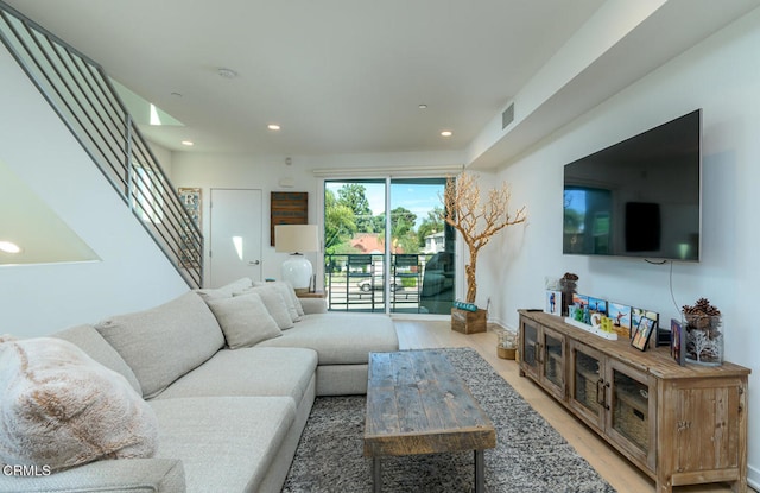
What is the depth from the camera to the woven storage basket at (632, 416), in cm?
173.8
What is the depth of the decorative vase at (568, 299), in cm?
273.2
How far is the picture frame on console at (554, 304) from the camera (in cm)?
280.5
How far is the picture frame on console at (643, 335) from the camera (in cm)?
182.8
